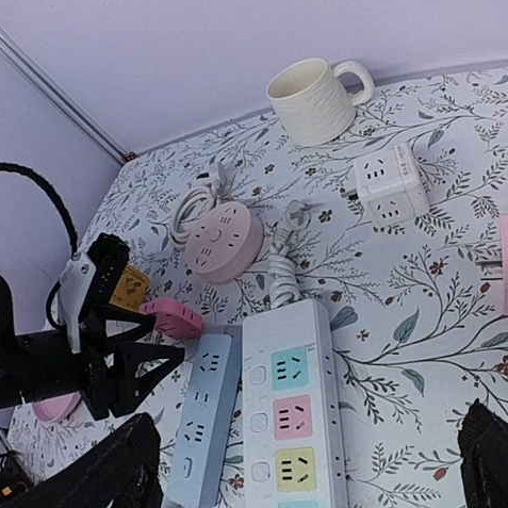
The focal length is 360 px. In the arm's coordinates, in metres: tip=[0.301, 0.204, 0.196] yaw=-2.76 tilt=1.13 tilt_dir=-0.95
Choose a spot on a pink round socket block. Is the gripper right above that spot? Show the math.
Pink round socket block: pixel (226, 239)
Going straight down, the gripper lands at: (425, 454)
Offset right in the picture: about -0.180 m
Offset up in the picture: about 0.241 m
Picture right, in the arm's axes = (cos(yaw), sin(yaw)) = (cos(-2.76), sin(-2.76)) = (-0.928, -0.372)
Picture up, in the arm's axes = (-sin(yaw), cos(yaw)) = (0.372, -0.928)
Move = offset right * picture right + offset up * picture up = -0.180 * (-0.928, -0.372) + 0.241 * (0.372, -0.928) = (0.257, -0.157) m
Goal = tip + move = (0.301, 0.204) + (0.257, -0.157) = (0.558, 0.047) m
Length of the move = sqrt(0.257^2 + (-0.157)^2) = 0.301 m
Lined up (within 0.02 m)? 0.301 >= 0.02, so no
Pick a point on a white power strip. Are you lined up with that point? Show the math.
White power strip: pixel (290, 398)
Going straight down, the gripper lands at: (425, 454)
Offset right in the picture: about -0.095 m
Offset up in the picture: about 0.052 m
Picture right, in the arm's axes = (cos(yaw), sin(yaw)) = (cos(-2.76), sin(-2.76)) = (-0.928, -0.372)
Picture up, in the arm's axes = (-sin(yaw), cos(yaw)) = (0.372, -0.928)
Move = offset right * picture right + offset up * picture up = -0.095 * (-0.928, -0.372) + 0.052 * (0.372, -0.928) = (0.108, -0.013) m
Goal = tip + move = (0.301, 0.204) + (0.108, -0.013) = (0.409, 0.191) m
Length of the move = sqrt(0.108^2 + (-0.013)^2) = 0.109 m
Lined up (within 0.02 m)? 0.109 >= 0.02, so no
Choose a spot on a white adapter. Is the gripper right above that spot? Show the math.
White adapter: pixel (390, 189)
Going straight down, the gripper lands at: (425, 454)
Offset right in the picture: about 0.016 m, after correcting for the viewing angle (in raw pixels, the point is left of the landing spot)
Offset up in the picture: about 0.209 m
Picture right, in the arm's axes = (cos(yaw), sin(yaw)) = (cos(-2.76), sin(-2.76)) = (-0.928, -0.372)
Picture up, in the arm's axes = (-sin(yaw), cos(yaw)) = (0.372, -0.928)
Move = offset right * picture right + offset up * picture up = 0.016 * (-0.928, -0.372) + 0.209 * (0.372, -0.928) = (0.063, -0.200) m
Goal = tip + move = (0.301, 0.204) + (0.063, -0.200) = (0.364, 0.004) m
Length of the move = sqrt(0.063^2 + (-0.200)^2) = 0.210 m
Lined up (within 0.02 m)? 0.210 >= 0.02, so no
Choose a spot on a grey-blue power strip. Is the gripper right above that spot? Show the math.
Grey-blue power strip: pixel (214, 377)
Going straight down, the gripper lands at: (425, 454)
Offset right in the picture: about -0.179 m
Offset up in the picture: about 0.080 m
Picture right, in the arm's axes = (cos(yaw), sin(yaw)) = (cos(-2.76), sin(-2.76)) = (-0.928, -0.372)
Picture up, in the arm's axes = (-sin(yaw), cos(yaw)) = (0.372, -0.928)
Move = offset right * picture right + offset up * picture up = -0.179 * (-0.928, -0.372) + 0.080 * (0.372, -0.928) = (0.196, -0.008) m
Goal = tip + move = (0.301, 0.204) + (0.196, -0.008) = (0.497, 0.196) m
Length of the move = sqrt(0.196^2 + (-0.008)^2) = 0.196 m
Lined up (within 0.02 m)? 0.196 >= 0.02, so no
